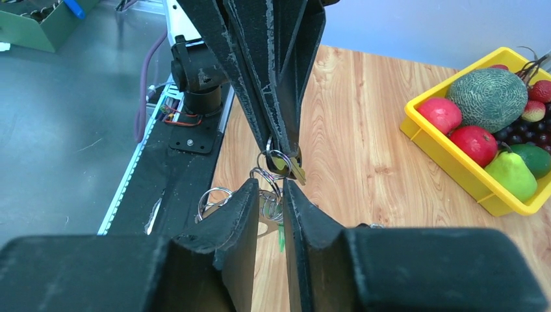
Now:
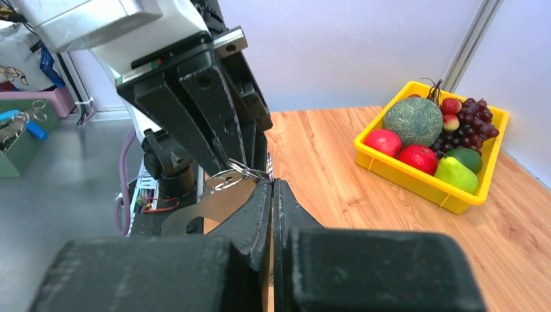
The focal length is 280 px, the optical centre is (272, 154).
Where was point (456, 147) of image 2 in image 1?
[526, 142]
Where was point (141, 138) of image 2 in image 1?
[171, 43]
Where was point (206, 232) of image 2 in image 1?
[220, 158]
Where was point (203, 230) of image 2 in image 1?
[218, 156]
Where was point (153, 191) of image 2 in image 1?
[178, 102]
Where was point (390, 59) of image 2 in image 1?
[489, 11]
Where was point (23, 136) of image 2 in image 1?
[59, 9]
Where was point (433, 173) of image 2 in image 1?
[485, 165]
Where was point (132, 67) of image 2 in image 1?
out of view
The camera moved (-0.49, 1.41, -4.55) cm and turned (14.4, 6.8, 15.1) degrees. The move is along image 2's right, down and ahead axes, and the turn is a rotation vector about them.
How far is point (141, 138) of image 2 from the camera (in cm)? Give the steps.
In image 1: (171, 43)
Lens distortion: small
Corrected for the turn = (171, 43) rotated by (-14.4, -6.8, -15.1) degrees = (122, 148)
Parallax in x = 122 − 141 = -19 px
Pixels from centre = 122 − 272 = -150 px
Depth = (focal length × move right − pixels from centre × move ahead) / parallax = (280 × (-0.49) − (-150) × (-4.55)) / (-19) = (-137.2 − 682.5) / (-19) = -819.7 / (-19) = 43.1 cm
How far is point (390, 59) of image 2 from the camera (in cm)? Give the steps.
In image 1: (489, 11)
Lens distortion: small
Corrected for the turn = (489, 11) rotated by (-14.4, -6.8, -15.1) degrees = (394, 59)
Parallax in x = 394 − 390 = 4 px, too small to triangulate
Depth ≈ 76.3 cm
